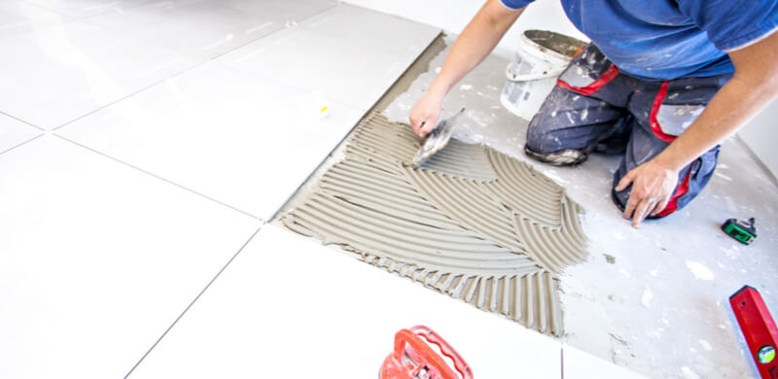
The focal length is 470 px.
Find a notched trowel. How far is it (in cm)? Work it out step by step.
Position in the image: (436, 139)
Endpoints: (412, 166), (464, 108)
Size in the image = sqrt((464 - 412)^2 + (166 - 108)^2) = 78 px
Physical size: about 20.2 cm
Depth = focal length * physical size / size in the image = 470 * 20.2 / 78 = 121.7 cm
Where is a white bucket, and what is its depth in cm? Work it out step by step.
Position in the image: (536, 70)
Endpoints: (511, 111), (559, 34)
Size in the image = sqrt((559 - 511)^2 + (111 - 34)^2) = 91 px
Physical size: about 29.6 cm
Depth = focal length * physical size / size in the image = 470 * 29.6 / 91 = 152.9 cm
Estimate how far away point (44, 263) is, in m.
0.791
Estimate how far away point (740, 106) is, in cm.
90.3
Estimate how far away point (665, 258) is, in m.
1.097
